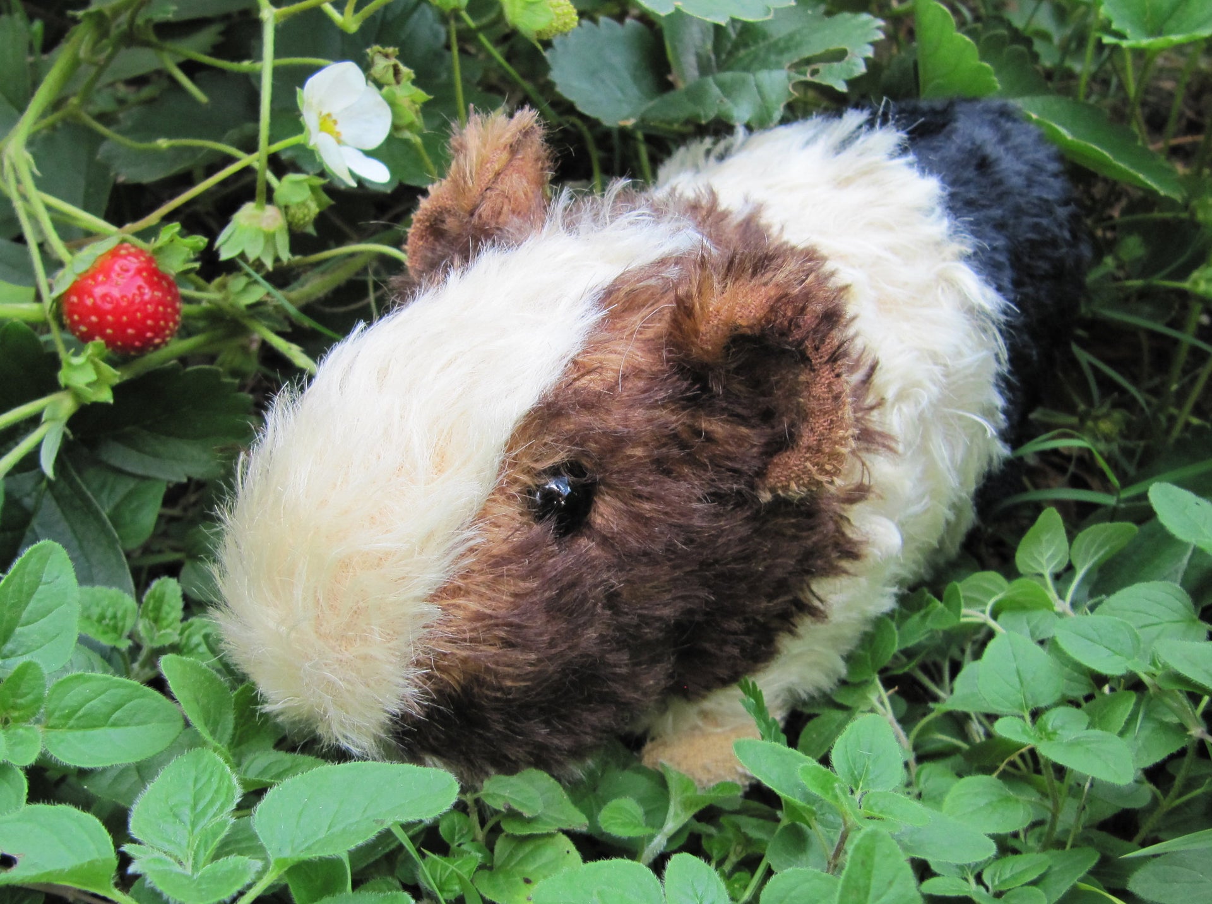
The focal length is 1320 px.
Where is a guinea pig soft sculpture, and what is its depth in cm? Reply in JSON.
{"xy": [647, 435], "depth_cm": 21.1}
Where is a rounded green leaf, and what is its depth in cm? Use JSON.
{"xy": [348, 806], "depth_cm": 18.0}
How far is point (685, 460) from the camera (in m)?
0.215
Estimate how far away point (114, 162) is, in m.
0.298
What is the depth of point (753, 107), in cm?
27.8
